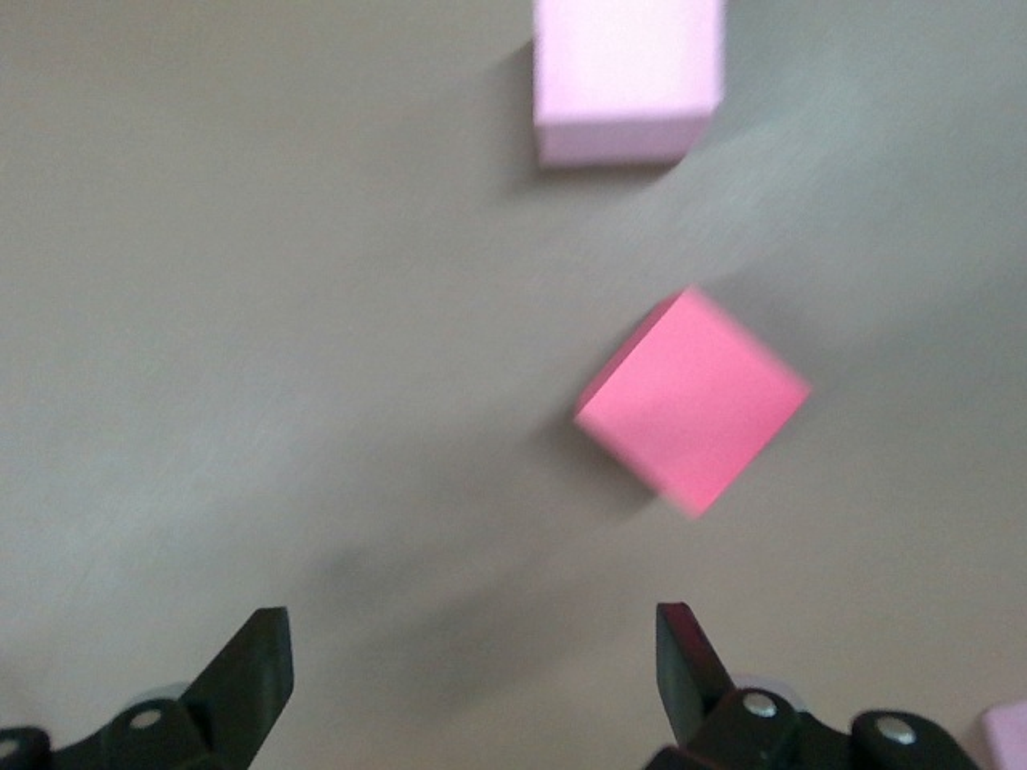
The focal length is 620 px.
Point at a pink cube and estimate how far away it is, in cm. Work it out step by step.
Position in the image: (629, 71)
Edges: (535, 83), (721, 83)
Apparent size = 721 − 535 = 186 px
Actual size ≈ 6.5 cm
Distance from the camera = focal length × actual size ÷ apparent size = 620 × 6.5 ÷ 186 = 21.7 cm
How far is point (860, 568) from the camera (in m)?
0.28
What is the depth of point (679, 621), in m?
0.14
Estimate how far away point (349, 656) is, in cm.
30.8
